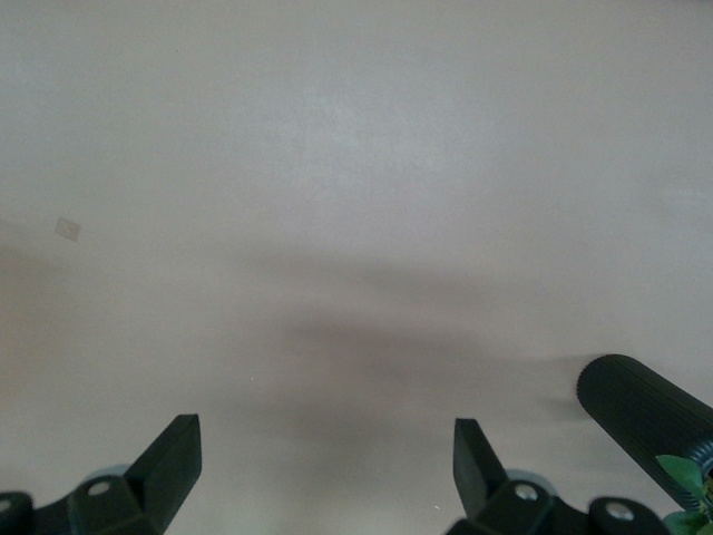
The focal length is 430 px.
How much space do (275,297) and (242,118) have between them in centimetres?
22.4

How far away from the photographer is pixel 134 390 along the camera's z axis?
1.900 ft

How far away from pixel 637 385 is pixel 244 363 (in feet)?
1.555

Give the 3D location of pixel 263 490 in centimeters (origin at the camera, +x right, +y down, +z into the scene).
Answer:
(-13.5, 31.2, 60.3)

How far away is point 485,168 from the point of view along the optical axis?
528mm

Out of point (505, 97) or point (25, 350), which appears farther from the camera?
point (25, 350)

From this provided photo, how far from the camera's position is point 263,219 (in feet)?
1.771

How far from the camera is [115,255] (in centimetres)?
54.9

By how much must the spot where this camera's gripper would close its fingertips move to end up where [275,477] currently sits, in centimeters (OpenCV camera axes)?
(-10.6, 23.1, 43.5)

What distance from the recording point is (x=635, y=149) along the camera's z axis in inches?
20.56

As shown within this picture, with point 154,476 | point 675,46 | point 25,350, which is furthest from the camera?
point 25,350

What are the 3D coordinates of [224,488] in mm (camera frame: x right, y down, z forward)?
(-190, 309, 603)

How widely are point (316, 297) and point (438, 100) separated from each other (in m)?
0.283

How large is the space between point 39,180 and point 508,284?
0.606 metres

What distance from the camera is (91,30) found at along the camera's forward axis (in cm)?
50.4

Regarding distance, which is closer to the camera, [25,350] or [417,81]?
[417,81]

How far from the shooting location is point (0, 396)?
58.2cm

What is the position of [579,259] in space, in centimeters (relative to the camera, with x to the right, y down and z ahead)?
(28.1, -1.3, 54.6)

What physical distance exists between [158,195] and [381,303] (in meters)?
0.311

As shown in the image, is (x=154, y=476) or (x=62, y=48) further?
(x=62, y=48)

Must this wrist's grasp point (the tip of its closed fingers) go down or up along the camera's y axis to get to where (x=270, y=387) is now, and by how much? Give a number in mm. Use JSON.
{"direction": "down", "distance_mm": 98}

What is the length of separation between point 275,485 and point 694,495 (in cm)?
48.1

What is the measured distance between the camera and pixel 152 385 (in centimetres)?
57.8

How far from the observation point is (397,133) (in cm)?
52.1

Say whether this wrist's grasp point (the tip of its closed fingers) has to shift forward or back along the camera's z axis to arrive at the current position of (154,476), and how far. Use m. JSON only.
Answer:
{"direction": "back", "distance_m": 0.044}

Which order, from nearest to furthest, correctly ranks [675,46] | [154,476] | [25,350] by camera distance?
[154,476]
[675,46]
[25,350]

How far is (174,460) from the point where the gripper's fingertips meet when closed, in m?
0.056
